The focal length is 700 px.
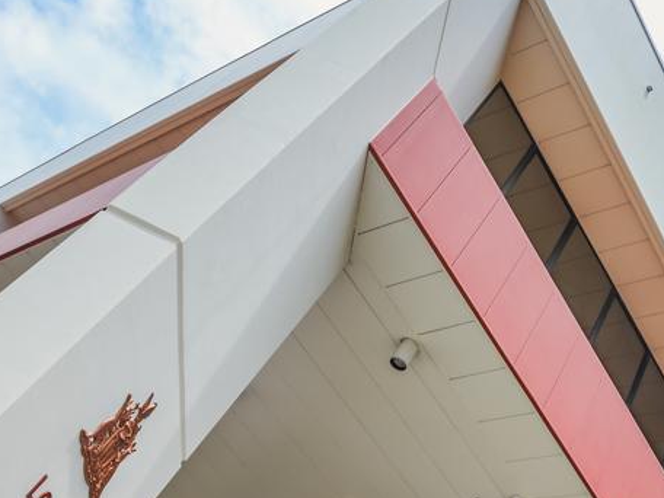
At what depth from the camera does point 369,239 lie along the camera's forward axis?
5.31 metres

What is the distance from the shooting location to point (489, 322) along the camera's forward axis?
197 inches

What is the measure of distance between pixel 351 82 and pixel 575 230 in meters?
4.58

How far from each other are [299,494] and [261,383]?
5.29ft

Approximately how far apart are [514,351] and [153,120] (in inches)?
243

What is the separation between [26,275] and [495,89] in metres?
5.78

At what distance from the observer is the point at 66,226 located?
5.00m

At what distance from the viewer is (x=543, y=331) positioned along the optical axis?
5.44 m

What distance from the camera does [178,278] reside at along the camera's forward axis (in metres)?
3.68

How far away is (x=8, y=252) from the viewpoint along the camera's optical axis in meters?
5.42

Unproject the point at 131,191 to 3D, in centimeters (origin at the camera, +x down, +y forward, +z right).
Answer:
(-31, 386, -107)

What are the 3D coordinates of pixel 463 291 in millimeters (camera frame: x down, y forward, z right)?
(305, 4918, 936)

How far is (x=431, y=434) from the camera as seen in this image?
599cm

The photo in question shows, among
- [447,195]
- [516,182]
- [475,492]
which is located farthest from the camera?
[516,182]

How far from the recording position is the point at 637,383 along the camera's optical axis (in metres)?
8.61

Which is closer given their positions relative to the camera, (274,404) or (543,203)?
(274,404)

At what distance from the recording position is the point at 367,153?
506 centimetres

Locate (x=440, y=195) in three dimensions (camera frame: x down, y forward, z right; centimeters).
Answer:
(-39, 509, 79)

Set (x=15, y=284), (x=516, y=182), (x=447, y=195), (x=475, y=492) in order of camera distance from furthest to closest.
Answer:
(x=516, y=182), (x=475, y=492), (x=447, y=195), (x=15, y=284)

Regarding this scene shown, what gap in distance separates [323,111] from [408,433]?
3.07m

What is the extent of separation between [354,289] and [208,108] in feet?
12.7

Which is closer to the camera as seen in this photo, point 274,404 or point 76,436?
point 76,436

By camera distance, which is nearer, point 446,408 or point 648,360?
point 446,408
